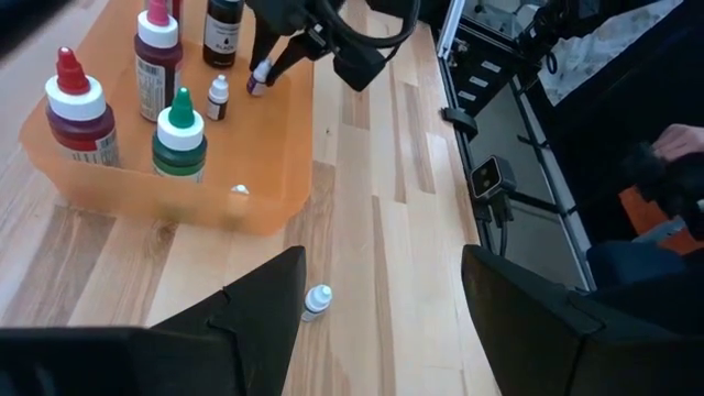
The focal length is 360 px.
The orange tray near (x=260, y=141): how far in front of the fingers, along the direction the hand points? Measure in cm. 27.7 centimeters
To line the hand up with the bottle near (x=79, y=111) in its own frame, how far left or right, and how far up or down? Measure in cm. left by 17.3 centimeters, up by 3.4 centimeters
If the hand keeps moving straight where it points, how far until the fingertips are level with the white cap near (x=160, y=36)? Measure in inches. 7.8 inches
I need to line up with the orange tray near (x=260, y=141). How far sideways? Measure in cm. left by 11.0 centimeters
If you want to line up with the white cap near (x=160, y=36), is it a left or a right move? left
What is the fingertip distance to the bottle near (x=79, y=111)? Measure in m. 0.212 meters
